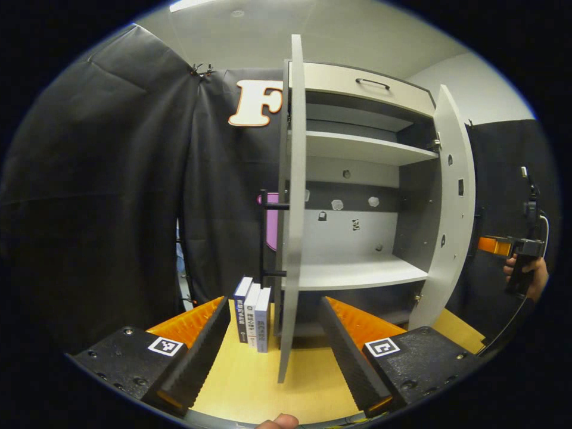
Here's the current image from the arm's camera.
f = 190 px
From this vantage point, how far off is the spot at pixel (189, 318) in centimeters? 9.6 centimeters
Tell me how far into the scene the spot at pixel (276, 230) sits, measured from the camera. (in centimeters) 77.9 centimeters
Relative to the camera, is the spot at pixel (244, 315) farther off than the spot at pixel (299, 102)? yes
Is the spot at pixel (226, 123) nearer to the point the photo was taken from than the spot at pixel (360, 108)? no
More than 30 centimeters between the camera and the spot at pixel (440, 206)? yes
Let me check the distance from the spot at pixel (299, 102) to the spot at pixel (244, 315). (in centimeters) 62.4 centimeters
